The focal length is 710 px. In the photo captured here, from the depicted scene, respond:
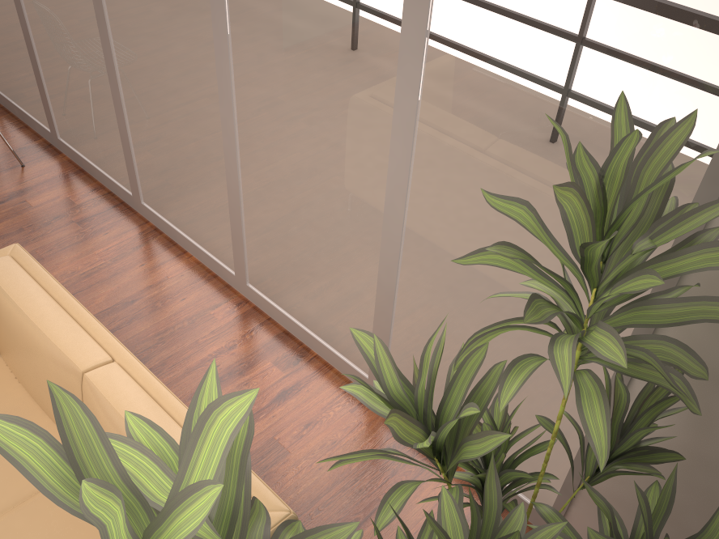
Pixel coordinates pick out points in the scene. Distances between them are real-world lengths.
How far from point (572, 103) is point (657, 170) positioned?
0.55m

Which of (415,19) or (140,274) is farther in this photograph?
(140,274)

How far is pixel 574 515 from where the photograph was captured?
2763 millimetres

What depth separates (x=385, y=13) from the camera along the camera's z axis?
92.6 inches

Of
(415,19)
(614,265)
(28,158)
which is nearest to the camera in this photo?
(614,265)

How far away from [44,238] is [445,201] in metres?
2.82

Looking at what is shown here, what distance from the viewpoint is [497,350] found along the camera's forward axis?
2661 millimetres

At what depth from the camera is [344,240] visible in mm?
3052

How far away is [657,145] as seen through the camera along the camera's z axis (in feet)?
5.00

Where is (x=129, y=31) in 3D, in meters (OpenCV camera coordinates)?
(-1.13, -1.16, 3.58)

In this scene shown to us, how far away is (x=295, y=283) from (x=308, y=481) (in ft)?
3.18

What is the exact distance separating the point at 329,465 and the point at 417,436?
5.04 ft

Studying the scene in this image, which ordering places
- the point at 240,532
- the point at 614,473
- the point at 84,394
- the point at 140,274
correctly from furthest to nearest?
the point at 140,274 > the point at 84,394 > the point at 614,473 > the point at 240,532

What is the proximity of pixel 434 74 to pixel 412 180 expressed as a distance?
408 mm

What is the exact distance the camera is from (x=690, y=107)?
179 cm

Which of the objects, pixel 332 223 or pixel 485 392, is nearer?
pixel 485 392

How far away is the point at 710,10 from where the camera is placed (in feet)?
5.49

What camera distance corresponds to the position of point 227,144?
11.0 feet

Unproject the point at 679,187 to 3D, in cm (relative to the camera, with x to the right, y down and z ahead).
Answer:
(82, -21, 189)

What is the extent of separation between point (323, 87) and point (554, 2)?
1015 millimetres

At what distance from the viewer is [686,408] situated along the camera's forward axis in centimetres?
188

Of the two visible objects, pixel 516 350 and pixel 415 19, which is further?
pixel 516 350

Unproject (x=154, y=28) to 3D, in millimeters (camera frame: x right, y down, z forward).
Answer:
(-955, -1115, 3395)
